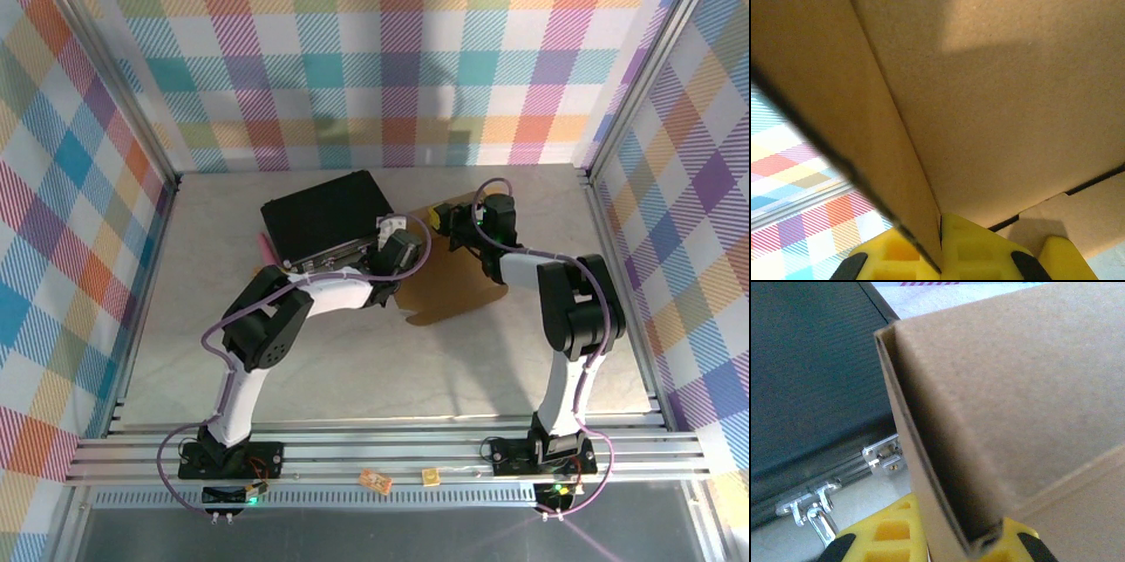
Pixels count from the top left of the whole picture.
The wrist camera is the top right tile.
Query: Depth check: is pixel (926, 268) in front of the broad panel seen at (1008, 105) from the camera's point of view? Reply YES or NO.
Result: YES
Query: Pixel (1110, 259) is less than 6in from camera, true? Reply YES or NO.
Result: NO
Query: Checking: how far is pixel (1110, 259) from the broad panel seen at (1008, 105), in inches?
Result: 9.5in
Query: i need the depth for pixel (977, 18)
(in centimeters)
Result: 5.7cm
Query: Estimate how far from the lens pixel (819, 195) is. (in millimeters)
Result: 811mm
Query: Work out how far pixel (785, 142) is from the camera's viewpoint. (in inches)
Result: 19.3in
